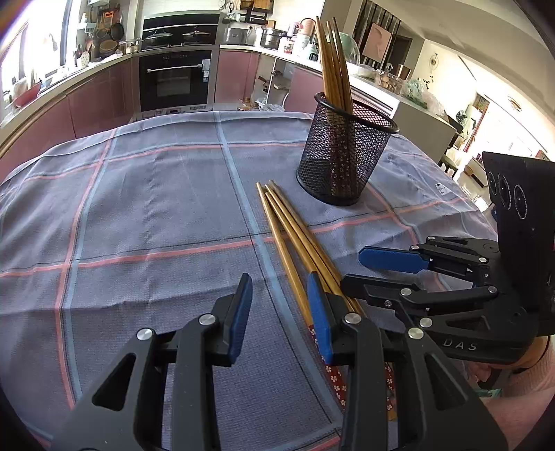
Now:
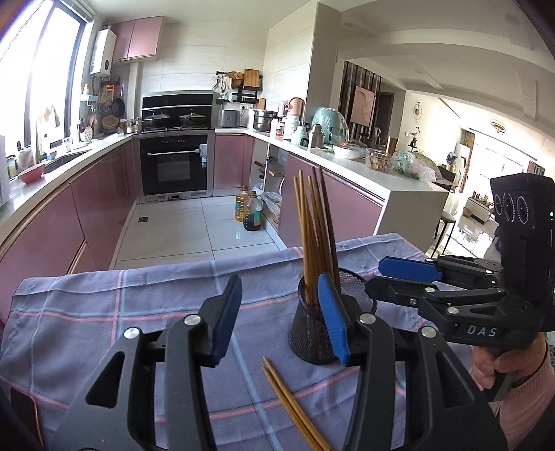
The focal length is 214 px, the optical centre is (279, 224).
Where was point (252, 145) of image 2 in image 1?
[257, 61]
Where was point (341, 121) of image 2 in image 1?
[353, 46]
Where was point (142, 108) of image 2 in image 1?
[143, 29]
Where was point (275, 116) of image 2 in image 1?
[284, 35]
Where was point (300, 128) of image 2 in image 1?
[310, 46]
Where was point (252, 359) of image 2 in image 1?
[253, 187]
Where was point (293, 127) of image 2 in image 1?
[303, 45]
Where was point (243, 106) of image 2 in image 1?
[250, 26]
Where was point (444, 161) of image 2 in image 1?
[453, 116]
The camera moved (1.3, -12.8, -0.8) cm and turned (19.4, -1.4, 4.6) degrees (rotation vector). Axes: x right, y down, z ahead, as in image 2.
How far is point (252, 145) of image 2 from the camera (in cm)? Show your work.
In image 1: (257, 61)
Lens distortion: too large to triangulate
Depth ≈ 205.9 cm
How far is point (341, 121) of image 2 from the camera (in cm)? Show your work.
In image 1: (353, 46)
Lens distortion: too large to triangulate
Depth ≈ 154.5 cm
